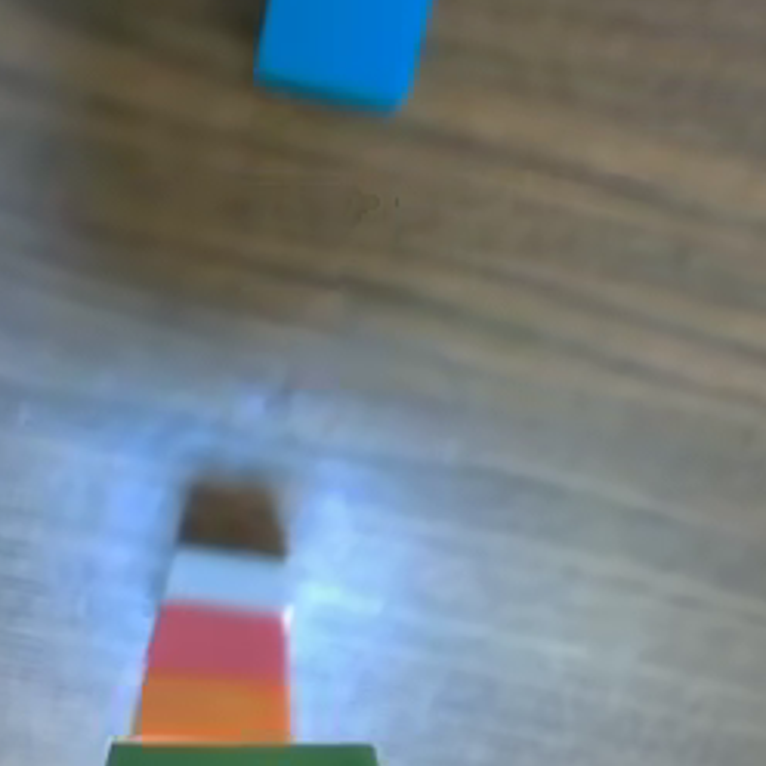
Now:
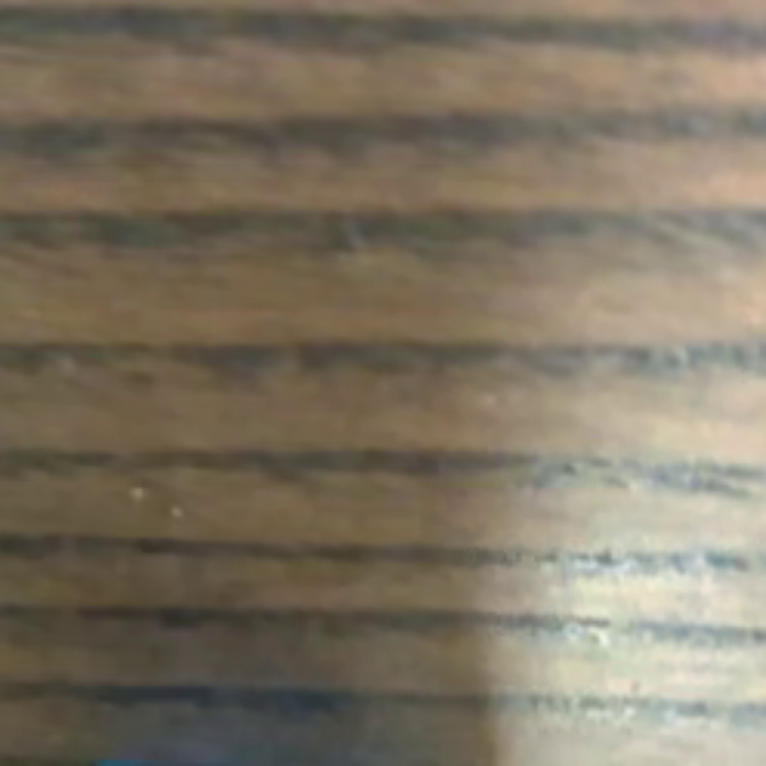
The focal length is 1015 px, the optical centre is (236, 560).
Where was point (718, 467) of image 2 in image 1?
out of view
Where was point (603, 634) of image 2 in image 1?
out of view
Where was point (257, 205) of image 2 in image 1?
out of view
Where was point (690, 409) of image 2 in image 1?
out of view
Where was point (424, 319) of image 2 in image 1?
out of view
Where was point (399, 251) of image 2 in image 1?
out of view
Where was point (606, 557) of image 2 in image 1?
out of view
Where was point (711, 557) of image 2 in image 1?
out of view
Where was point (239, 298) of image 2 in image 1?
out of view
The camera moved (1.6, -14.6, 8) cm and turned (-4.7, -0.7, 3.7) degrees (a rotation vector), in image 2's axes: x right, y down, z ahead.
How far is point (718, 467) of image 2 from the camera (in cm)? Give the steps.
Same point in image 1: out of view, so can't triangulate
Estimated depth ≈ 8.1 cm
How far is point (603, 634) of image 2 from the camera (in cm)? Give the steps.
Same point in image 1: out of view, so can't triangulate
Estimated depth ≈ 8.8 cm
